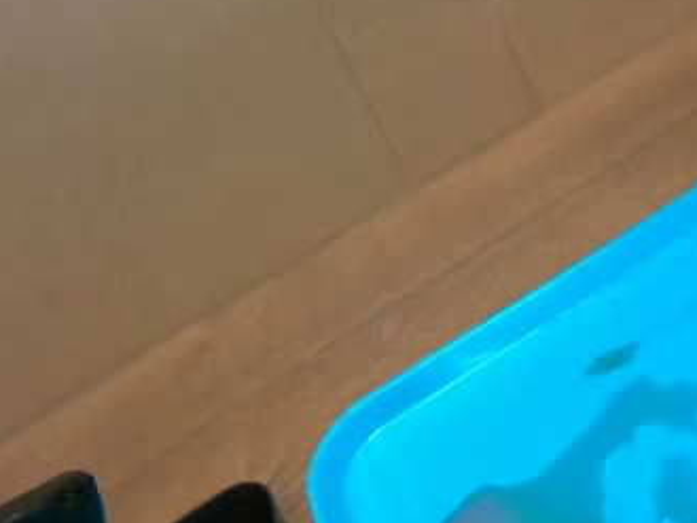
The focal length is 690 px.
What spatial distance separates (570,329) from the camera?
1.203 feet

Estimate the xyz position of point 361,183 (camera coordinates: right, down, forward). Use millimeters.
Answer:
(14, -71, 627)

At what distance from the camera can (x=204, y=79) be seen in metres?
0.572

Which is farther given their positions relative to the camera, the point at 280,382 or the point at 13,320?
the point at 13,320

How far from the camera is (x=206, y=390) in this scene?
20.54 inches

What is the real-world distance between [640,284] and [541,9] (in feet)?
1.131

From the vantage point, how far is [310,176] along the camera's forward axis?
0.615 meters

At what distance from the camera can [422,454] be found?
34.9cm

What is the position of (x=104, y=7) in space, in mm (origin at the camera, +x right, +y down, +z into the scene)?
(-179, -190, 541)

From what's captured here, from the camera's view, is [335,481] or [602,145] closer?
[335,481]

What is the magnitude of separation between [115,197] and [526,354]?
373 mm

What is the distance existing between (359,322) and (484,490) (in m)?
0.201

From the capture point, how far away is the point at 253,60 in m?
0.575

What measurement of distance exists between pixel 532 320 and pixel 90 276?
0.387 m

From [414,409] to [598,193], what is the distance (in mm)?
212

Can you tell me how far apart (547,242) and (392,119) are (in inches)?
8.65

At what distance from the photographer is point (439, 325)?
1.441 ft

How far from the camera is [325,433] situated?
409 millimetres

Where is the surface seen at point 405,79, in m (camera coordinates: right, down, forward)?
(0.052, -0.160, 0.605)

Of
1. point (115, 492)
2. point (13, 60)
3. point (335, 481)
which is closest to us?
point (335, 481)

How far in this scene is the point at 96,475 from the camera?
1.649ft

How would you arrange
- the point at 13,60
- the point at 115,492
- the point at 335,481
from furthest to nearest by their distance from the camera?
the point at 13,60 → the point at 115,492 → the point at 335,481

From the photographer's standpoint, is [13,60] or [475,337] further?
[13,60]
